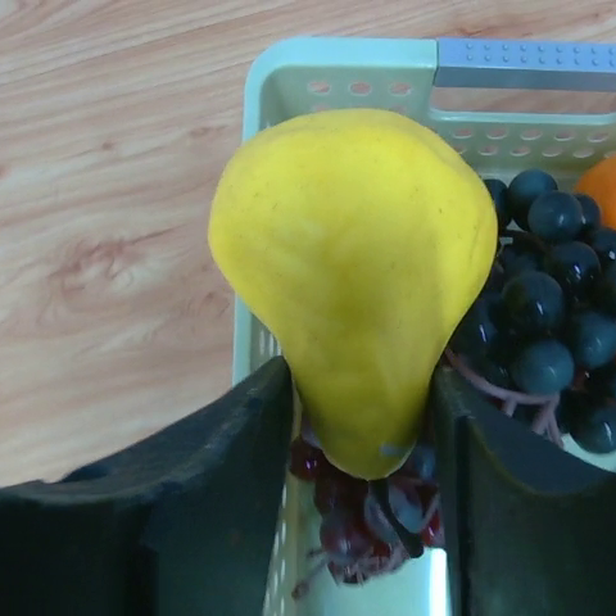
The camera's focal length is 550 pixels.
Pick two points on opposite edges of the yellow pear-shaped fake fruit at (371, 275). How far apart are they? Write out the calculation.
Physical size ≈ 5.7 cm
Edges: (271, 333), (491, 208)
Size in the image = √((491 - 271)² + (333 - 208)²) = 253 px
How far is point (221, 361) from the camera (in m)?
0.251
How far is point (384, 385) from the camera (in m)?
0.126
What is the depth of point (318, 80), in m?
0.193
